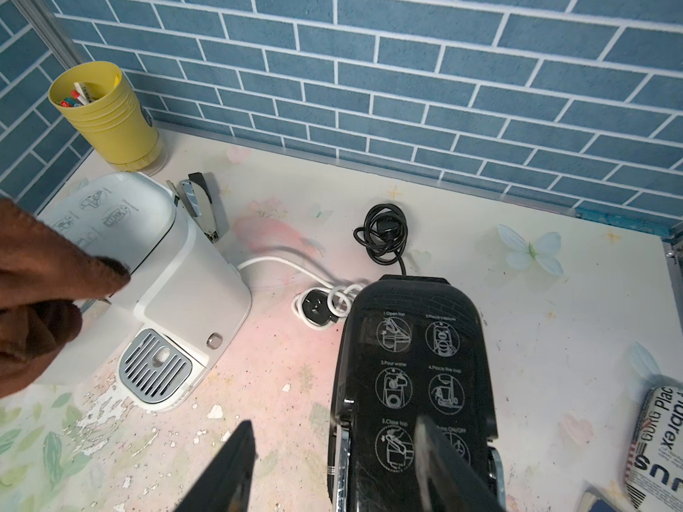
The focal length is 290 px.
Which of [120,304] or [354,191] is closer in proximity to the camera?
[120,304]

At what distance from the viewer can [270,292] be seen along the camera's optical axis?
0.471 meters

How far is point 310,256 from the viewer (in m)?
0.505

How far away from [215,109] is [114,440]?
58.0cm

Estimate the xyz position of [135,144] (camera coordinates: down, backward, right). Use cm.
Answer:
(-19.3, -52.2, -38.5)

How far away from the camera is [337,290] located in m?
0.436

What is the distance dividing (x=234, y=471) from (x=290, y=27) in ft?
1.755

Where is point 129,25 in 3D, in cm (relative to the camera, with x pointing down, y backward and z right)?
(-38.4, -50.7, -38.1)

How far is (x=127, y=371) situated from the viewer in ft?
1.284

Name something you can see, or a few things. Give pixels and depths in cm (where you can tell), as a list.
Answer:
- stapler [200, 204]: 52.0 cm
- printed pouch [673, 448]
- black machine [415, 354]: 19.1 cm

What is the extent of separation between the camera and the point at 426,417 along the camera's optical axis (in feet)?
0.309

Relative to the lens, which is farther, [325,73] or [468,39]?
[325,73]

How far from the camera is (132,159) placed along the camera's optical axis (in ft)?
1.759

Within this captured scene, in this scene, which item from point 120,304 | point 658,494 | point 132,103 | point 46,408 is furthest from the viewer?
point 132,103

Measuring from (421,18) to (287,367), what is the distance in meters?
0.485

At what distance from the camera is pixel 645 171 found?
0.473 meters

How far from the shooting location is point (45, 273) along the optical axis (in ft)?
0.497

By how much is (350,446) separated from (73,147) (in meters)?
0.820
